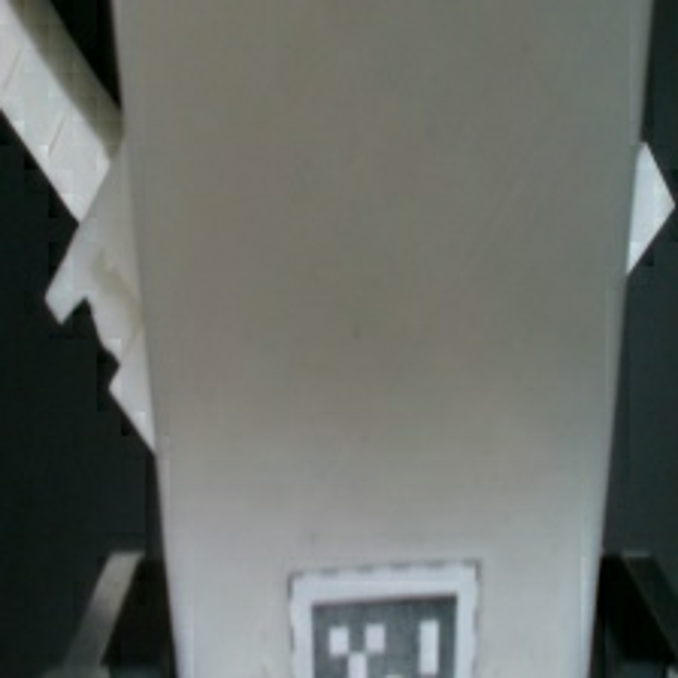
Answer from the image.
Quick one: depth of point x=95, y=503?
25.1cm

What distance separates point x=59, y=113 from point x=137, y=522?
12.2cm

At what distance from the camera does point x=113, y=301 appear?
9.2cm

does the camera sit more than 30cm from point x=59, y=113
No

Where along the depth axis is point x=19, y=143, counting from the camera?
21.6cm

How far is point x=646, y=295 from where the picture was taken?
23.1cm

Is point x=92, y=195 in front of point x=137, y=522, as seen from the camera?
Yes

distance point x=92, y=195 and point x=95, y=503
10.2cm

